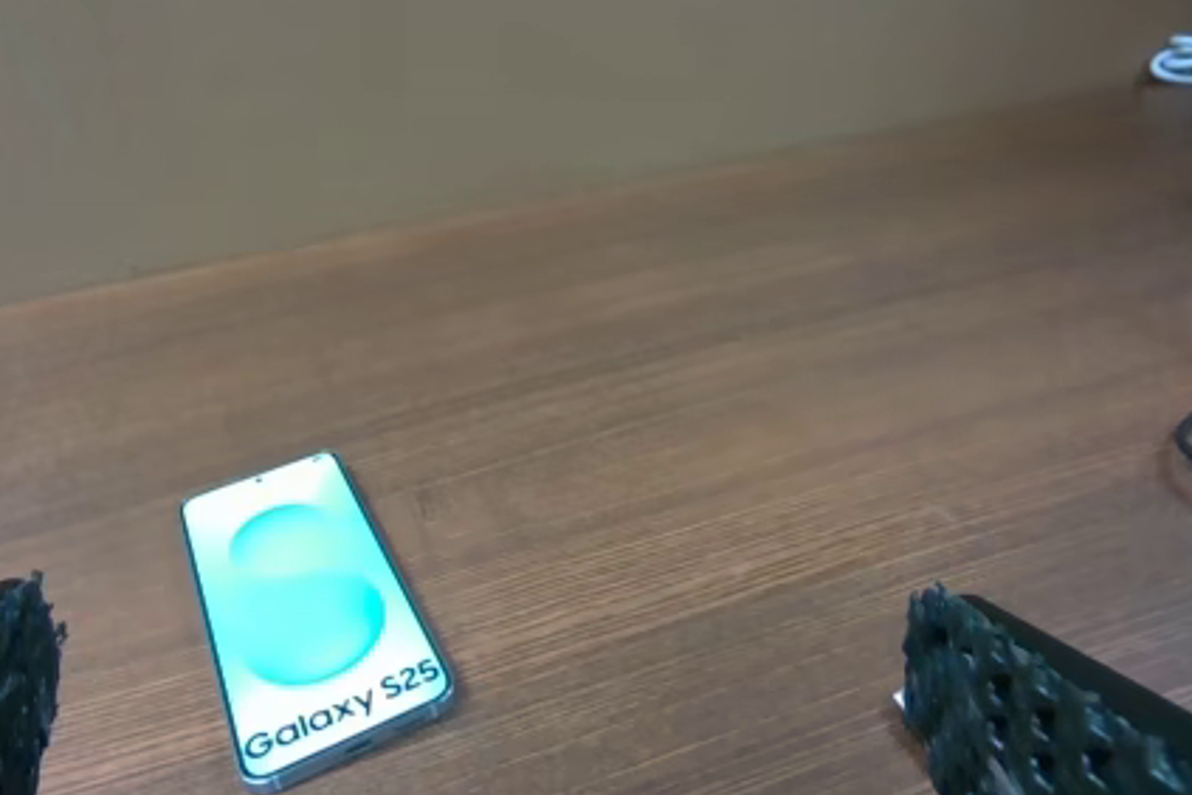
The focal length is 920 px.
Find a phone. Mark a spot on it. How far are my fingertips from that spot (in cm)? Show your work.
Where the fingertips would meet: at (492, 633), depth ≈ 9.5 cm
Phone: at (333, 669), depth ≈ 30.0 cm
Ahead = object depth − fingertip depth = 30.0 − 9.5 = 20.5 cm
Right of the fingertips ≈ -5.4 cm
Down from the fingertips ≈ 8.4 cm
Total distance = √(ahead² + right² + down²) = √(20.5² + (-5.4)² + 8.4²) = 22.8 cm
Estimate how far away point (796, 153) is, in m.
0.703
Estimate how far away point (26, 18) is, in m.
0.520
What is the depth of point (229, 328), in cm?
53.5
